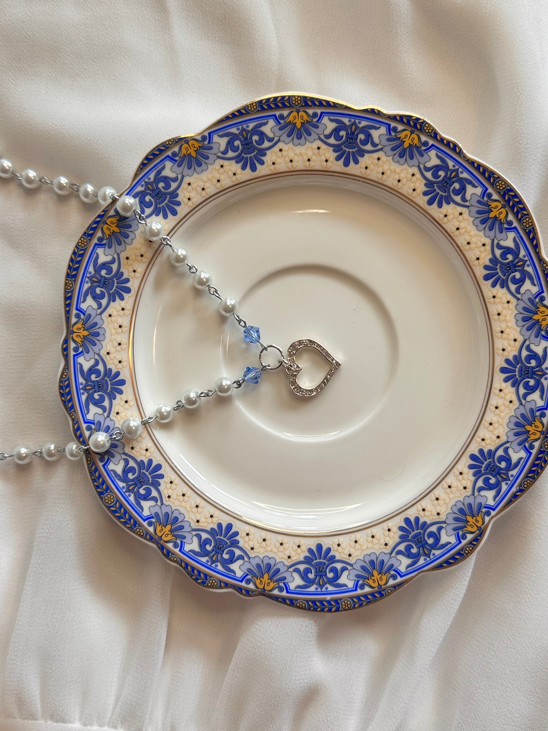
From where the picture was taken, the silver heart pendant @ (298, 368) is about 19.7 cm away.
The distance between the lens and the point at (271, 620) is 19.6 cm.
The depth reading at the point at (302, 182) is 19.7 cm.
